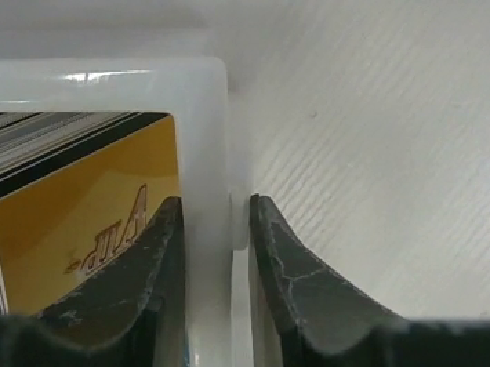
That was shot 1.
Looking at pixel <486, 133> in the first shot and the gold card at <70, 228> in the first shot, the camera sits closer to the gold card at <70, 228> in the first shot.
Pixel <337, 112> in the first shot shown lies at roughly 19.4 centimetres from the camera.
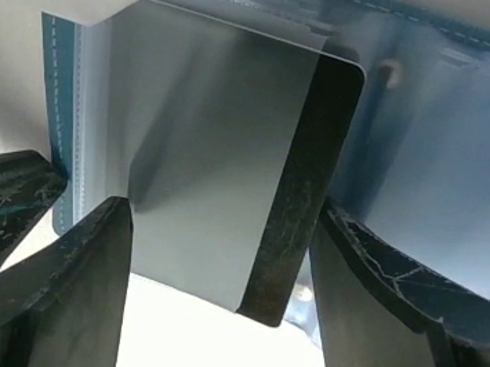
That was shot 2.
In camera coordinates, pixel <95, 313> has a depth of 10.8 centimetres.
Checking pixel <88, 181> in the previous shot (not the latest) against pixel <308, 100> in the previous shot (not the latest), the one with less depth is pixel <88, 181> in the previous shot (not the latest).
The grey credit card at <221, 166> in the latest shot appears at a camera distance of 14.4 centimetres.
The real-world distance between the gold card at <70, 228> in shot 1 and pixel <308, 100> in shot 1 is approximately 8.6 centimetres.
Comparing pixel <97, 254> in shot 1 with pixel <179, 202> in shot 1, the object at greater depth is pixel <97, 254> in shot 1.
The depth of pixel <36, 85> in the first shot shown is 11.8 centimetres.
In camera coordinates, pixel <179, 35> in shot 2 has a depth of 12.8 centimetres.
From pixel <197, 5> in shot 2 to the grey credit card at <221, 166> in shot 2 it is 3.9 centimetres.
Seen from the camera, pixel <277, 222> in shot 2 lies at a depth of 14.7 centimetres.
